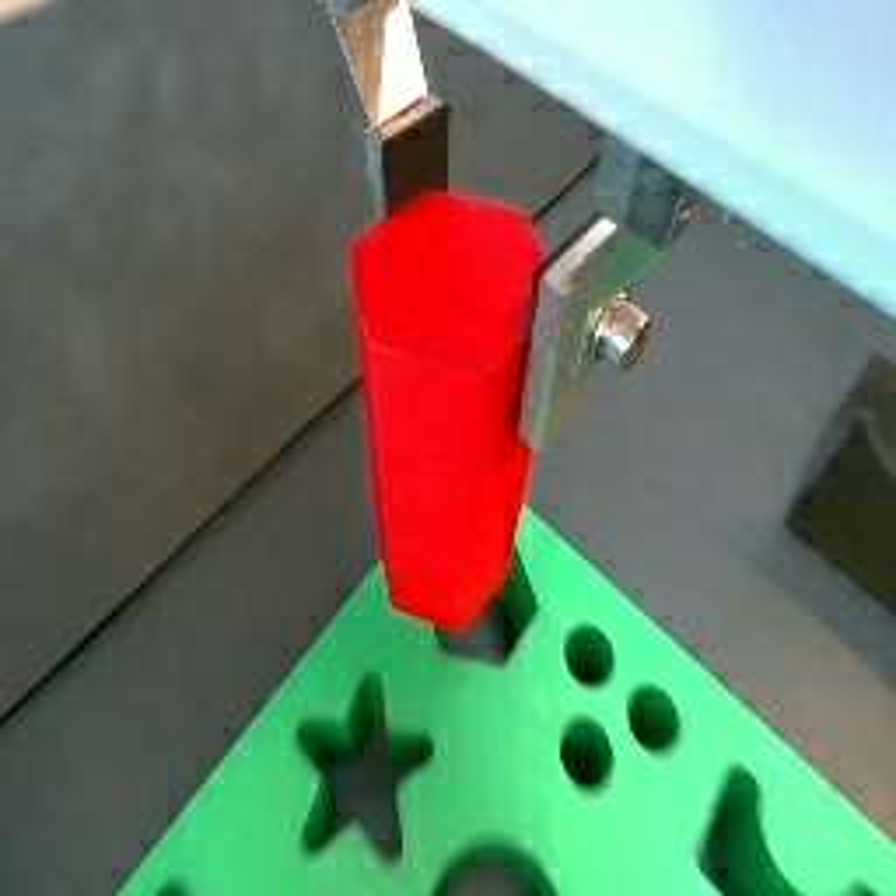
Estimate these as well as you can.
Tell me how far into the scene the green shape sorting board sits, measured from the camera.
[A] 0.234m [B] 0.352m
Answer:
A
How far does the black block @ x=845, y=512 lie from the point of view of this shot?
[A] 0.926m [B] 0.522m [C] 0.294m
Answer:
C
